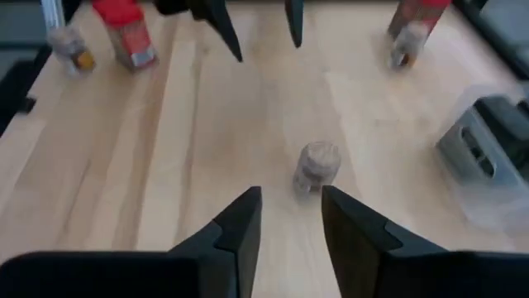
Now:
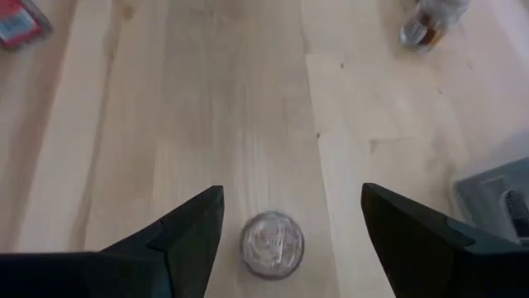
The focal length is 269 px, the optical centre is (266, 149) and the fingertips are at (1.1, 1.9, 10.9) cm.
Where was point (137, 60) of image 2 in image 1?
[215, 78]
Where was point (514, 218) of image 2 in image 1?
[471, 148]
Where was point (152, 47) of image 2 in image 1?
[224, 71]
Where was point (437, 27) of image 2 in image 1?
[410, 53]
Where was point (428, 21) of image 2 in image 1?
[404, 50]
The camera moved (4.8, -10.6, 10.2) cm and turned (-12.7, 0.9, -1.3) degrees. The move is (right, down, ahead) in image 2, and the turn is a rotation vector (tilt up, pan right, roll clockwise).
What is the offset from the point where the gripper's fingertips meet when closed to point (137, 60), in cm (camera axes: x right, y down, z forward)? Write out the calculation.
In image 1: (215, 78)
Lens distortion: small
Corrected for the turn = (215, 78) rotated by (12.7, -0.9, 1.3) degrees = (208, 7)
Disparity in x = 208 − 137 = 71 px
Pixels from centre = 208 − 266 = -58 px
Depth = (focal length × move right − pixels from centre × move ahead) / disparity = (269 × 4.8 − (-58) × 10.2) / 71 = (1291.2 − (-591.6)) / 71 = 1882.8 / 71 = 26.5 cm
Right of the camera ≈ -12.8 cm
Down from the camera ≈ -8.9 cm
From the fingertips = (right, down, depth) − fingertips = (-12.8, -8.9, 26.5) − (1.1, 1.9, 10.9) = (-13.9, -10.8, 15.6) cm
Would the fingertips close on that exact spot? no
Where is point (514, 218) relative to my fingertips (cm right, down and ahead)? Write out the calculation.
In image 1: (471, 148)
Lens distortion: small
Corrected for the turn = (471, 148) rotated by (12.7, -0.9, 1.3) degrees = (470, 92)
Disparity in y = 92 − 218 = -126 px
Pixels from centre = 92 − 149 = -57 px
Depth = (focal length × move down − pixels from centre × move ahead) / disparity = (269 × (-10.6) − (-57) × 10.2) / (-126) = (-2851.4 − (-581.4)) / (-126) = -2270 / (-126) = 18.0 cm
Right of the camera ≈ 16.8 cm
Down from the camera ≈ 4.6 cm
From the fingertips = (right, down, depth) − fingertips = (16.8, 4.6, 18.0) − (1.1, 1.9, 10.9) = (15.7, 2.7, 7.1) cm
Would the fingertips close on that exact spot? no
